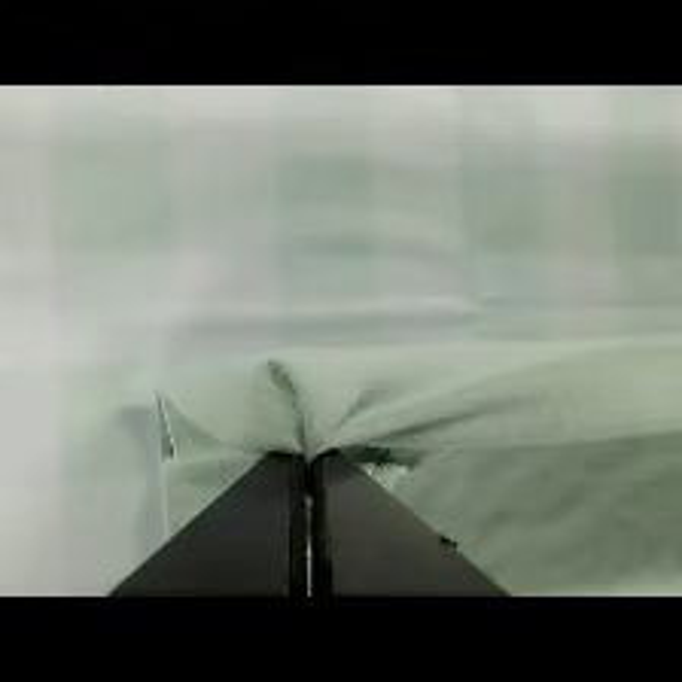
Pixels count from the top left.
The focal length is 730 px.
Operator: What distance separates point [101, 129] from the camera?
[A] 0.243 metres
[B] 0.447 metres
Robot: [A] 0.243 metres
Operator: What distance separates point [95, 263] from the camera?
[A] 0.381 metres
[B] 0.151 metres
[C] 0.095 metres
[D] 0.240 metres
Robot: [D] 0.240 metres
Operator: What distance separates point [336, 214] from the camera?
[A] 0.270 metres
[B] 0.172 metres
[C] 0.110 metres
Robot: [A] 0.270 metres
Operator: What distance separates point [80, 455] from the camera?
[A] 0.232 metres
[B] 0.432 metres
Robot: [A] 0.232 metres
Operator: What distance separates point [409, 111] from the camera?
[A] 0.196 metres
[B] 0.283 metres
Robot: [B] 0.283 metres
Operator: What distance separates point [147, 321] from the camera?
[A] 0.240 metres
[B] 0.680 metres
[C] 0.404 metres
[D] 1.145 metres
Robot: [A] 0.240 metres
